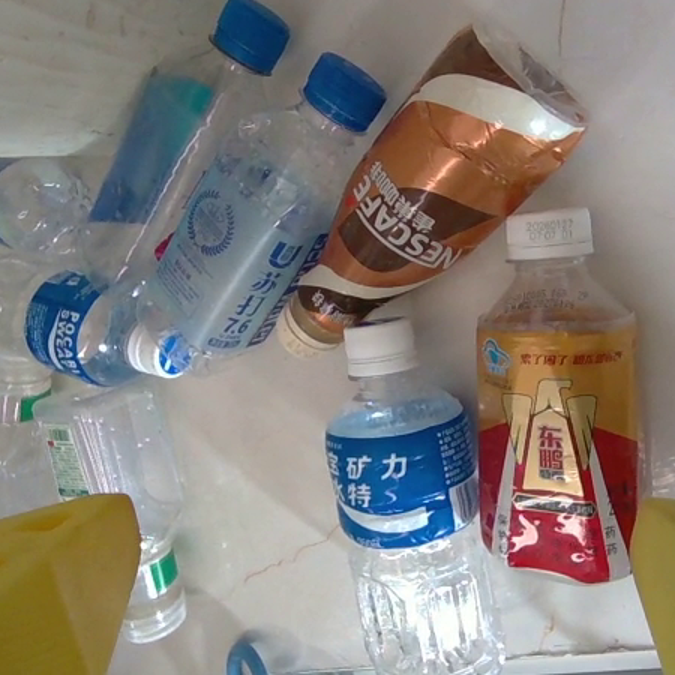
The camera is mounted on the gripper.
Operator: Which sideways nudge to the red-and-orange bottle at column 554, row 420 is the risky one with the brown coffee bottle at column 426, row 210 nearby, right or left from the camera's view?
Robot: left
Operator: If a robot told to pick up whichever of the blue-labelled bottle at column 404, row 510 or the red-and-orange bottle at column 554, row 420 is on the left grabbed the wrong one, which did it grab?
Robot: the red-and-orange bottle
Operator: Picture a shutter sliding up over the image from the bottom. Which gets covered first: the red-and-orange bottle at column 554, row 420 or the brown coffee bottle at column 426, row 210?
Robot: the red-and-orange bottle
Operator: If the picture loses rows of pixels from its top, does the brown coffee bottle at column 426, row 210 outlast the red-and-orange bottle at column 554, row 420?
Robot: no
